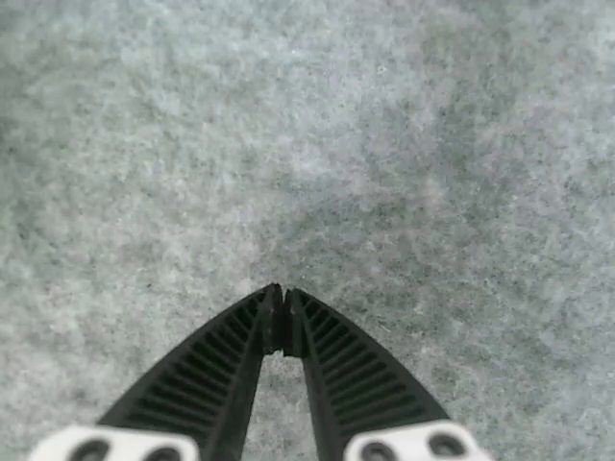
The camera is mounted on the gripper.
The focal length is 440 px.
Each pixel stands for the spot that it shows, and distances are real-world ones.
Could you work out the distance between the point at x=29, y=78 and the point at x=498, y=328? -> 6.3 in
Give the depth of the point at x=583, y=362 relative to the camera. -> 5.6 in
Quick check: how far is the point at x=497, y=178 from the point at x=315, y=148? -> 2.3 in
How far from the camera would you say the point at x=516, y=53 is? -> 5.2 in
